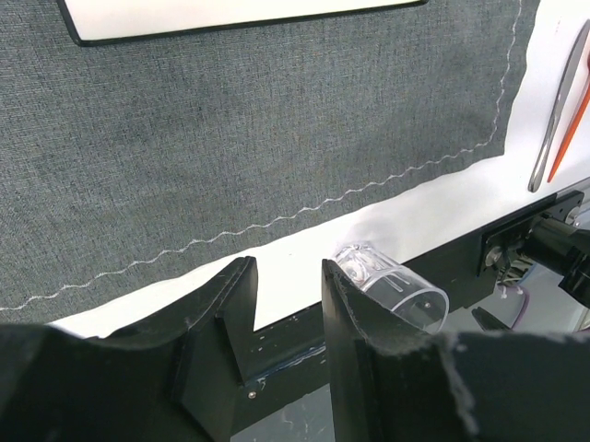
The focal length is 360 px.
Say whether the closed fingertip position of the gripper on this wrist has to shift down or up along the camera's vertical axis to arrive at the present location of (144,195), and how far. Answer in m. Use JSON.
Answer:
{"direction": "up", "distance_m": 0.035}

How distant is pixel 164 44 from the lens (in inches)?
7.91

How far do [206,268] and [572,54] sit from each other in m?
0.42

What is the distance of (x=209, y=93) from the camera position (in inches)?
8.84

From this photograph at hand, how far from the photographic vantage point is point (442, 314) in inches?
12.11

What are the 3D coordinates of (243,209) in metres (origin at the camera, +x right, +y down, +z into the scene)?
(-0.041, -0.011, 0.272)

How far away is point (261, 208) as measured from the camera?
10.98 inches

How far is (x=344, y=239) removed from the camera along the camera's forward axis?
1.114 feet

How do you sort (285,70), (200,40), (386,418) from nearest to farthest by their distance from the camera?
1. (386,418)
2. (200,40)
3. (285,70)

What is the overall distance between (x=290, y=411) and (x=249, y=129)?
341mm

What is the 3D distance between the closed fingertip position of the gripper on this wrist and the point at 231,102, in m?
0.13

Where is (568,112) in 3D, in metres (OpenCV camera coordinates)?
(0.312, -0.129, 0.413)

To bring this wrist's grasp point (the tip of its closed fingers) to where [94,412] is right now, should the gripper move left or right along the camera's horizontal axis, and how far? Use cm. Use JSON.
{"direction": "left", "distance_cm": 1.9}

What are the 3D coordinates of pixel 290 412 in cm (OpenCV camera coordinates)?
(-1.0, 22.5, 42.8)

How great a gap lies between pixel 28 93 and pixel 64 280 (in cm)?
11.7

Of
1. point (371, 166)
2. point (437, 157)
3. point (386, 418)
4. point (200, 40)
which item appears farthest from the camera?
point (437, 157)

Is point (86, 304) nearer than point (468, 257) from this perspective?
Yes

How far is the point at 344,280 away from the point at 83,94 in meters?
0.18

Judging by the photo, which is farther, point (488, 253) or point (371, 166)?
point (488, 253)

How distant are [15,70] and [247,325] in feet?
0.57

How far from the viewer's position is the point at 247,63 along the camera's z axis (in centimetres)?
22.7

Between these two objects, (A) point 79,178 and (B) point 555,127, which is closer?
(A) point 79,178

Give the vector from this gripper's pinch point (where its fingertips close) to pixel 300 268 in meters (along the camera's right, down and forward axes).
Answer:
(0.005, 0.024, 0.181)

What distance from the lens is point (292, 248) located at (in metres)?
0.32

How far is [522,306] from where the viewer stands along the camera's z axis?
0.60 metres

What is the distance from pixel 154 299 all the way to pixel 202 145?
0.12 meters

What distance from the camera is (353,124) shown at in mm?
284
